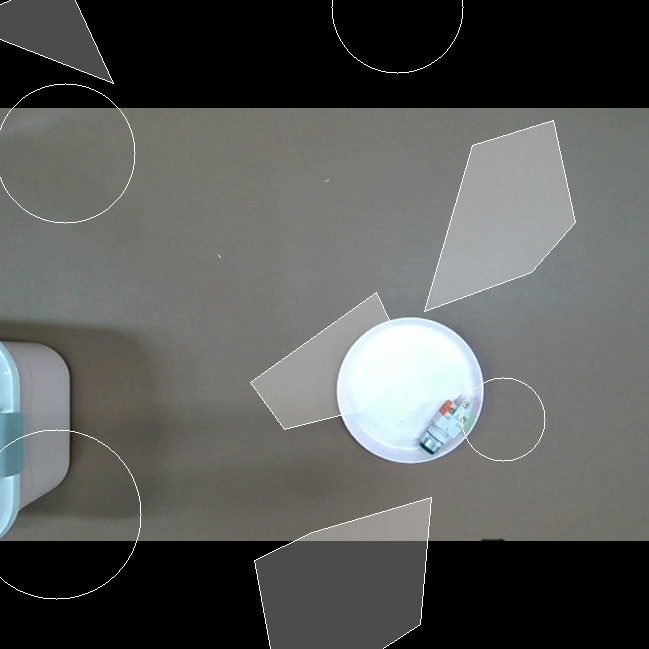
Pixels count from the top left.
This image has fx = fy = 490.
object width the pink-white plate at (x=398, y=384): 18.4 cm
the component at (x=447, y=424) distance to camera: 61.4 cm
